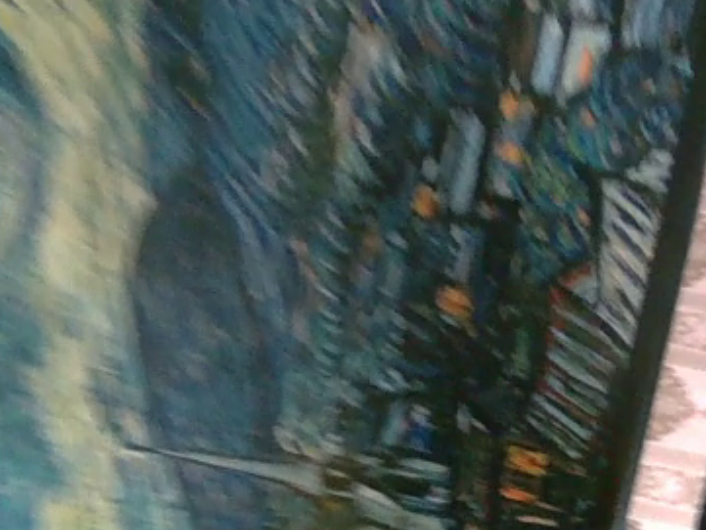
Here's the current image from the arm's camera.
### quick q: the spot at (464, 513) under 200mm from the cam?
yep

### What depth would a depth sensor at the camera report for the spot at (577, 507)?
roughly 94mm

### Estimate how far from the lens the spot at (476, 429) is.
roughly 97mm

